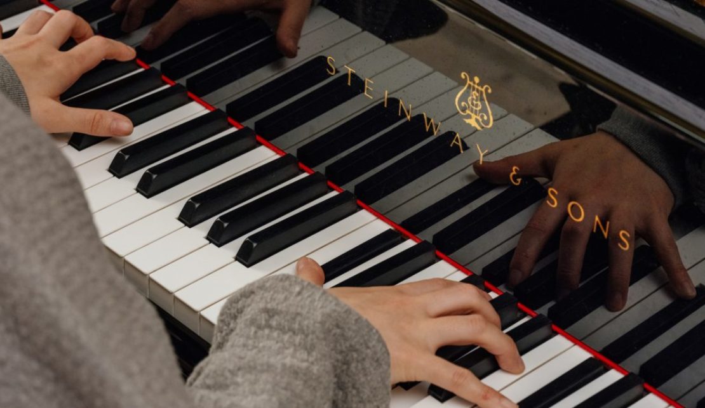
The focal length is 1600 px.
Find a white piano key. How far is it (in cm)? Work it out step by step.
Location: (263, 269)
Endpoints: (174, 311), (371, 214)
Size in pixels = sqrt((371 - 174)^2 + (311 - 214)^2) = 220 px
Physical size ≈ 13.4 cm
Depth = focal length * physical size / size in pixels = 1600 * 13.4 / 220 = 97.5 cm
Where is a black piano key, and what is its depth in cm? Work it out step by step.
Location: (489, 362)
Endpoints: (430, 394), (550, 321)
Size in pixels = sqrt((550 - 430)^2 + (394 - 321)^2) = 140 px
Physical size ≈ 8.3 cm
Depth = focal length * physical size / size in pixels = 1600 * 8.3 / 140 = 94.9 cm
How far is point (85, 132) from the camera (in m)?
1.086
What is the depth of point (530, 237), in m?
0.946
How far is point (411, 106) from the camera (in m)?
0.986
